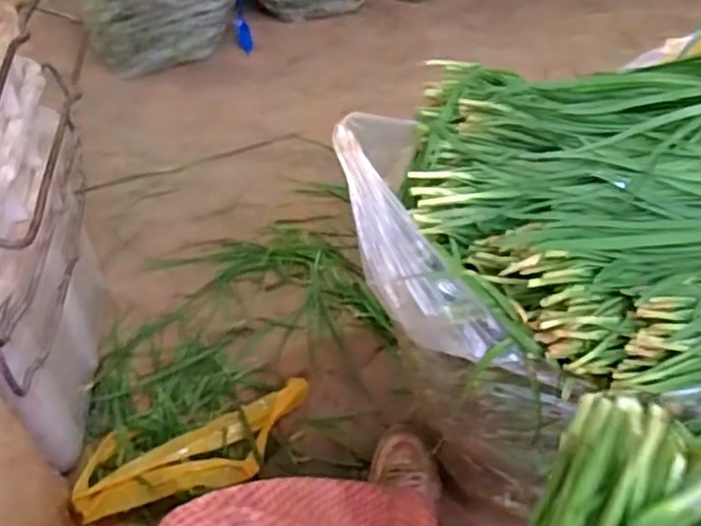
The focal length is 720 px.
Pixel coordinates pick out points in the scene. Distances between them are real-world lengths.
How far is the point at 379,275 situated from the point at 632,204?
0.217m

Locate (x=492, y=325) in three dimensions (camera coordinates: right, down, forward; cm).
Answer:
(10.8, 4.7, 54.2)

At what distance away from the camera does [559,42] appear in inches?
64.25

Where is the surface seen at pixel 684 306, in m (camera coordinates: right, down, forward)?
(0.252, 0.032, 0.537)

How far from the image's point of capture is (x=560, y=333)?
0.524 m

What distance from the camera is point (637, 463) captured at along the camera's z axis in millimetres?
275

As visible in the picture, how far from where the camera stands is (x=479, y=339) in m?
0.539

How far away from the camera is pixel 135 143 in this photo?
1.511 metres

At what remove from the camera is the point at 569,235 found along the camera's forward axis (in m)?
0.540

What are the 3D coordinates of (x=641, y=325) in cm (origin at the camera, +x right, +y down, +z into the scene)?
(21.9, 4.6, 53.5)

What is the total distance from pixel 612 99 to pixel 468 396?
303 millimetres

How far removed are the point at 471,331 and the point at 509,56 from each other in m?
1.207

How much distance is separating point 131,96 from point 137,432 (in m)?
0.947

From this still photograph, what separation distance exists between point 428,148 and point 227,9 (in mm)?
1164

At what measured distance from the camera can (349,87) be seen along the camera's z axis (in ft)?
4.854

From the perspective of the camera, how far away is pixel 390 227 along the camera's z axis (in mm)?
547

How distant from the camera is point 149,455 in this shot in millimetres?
952
